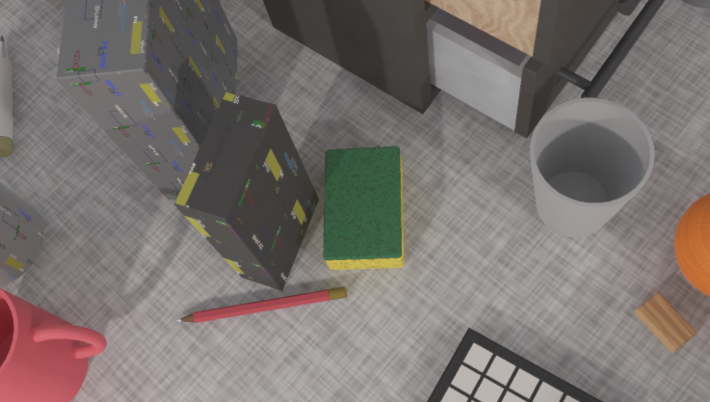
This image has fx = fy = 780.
From this vantage point, how far off is the box at (249, 191)? Answer in a sentence.

The camera is separated from the box at (249, 191) by 51.0 centimeters.

Give me the depth of the pencil at (266, 305). Answer in a sentence.

The z-distance from the camera to the pencil at (266, 305) is 62.5 centimeters.

Need to know the nearer one: the spot at (223, 50) or the block at (665, 322). Answer in a sentence.

Of the spot at (223, 50) and the block at (665, 322), the one in front from the camera's view is the block at (665, 322).

So how far away from us is the spot at (365, 74) in this picture? Answer in a sentence.

The spot at (365, 74) has a depth from the camera of 68.9 centimeters.

Estimate, in the real 3D scene, the distance from the pencil at (266, 305) to the box at (249, 191). Answer in a sentence.

Measured point to point, the pencil at (266, 305) and the box at (249, 191) are 14.7 centimeters apart.

